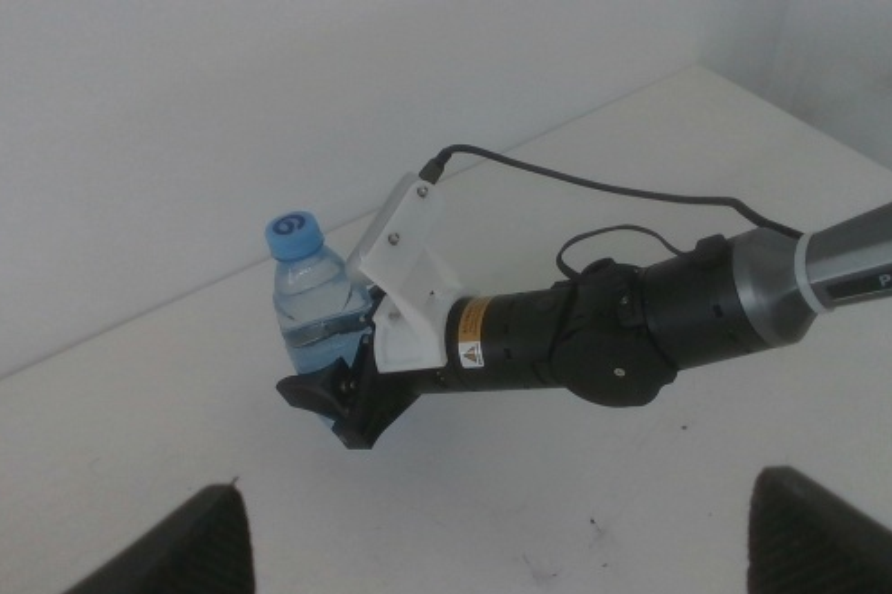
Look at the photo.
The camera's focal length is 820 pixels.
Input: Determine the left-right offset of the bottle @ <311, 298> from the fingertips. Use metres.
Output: left 0.095 m
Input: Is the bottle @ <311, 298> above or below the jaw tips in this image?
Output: above
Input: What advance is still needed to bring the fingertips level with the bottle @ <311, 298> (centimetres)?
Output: approx. 33.2 cm
